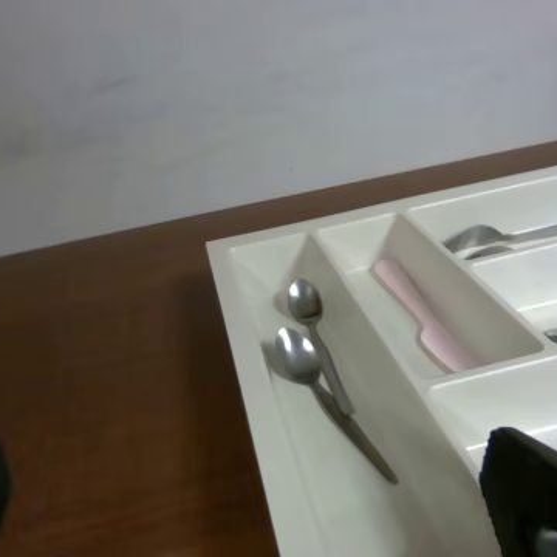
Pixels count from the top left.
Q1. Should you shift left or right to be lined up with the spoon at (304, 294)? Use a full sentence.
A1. Relative to my fingers, the spoon at (304, 294) is on my right.

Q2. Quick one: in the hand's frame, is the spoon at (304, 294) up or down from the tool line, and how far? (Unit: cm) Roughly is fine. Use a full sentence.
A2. The gripper's vertical error to the spoon at (304, 294), expressed in its own frame, is 12cm down.

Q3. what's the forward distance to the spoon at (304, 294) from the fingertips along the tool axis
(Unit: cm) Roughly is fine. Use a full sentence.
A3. The remaining forward travel before the fingers are even with the spoon at (304, 294) is 29cm.

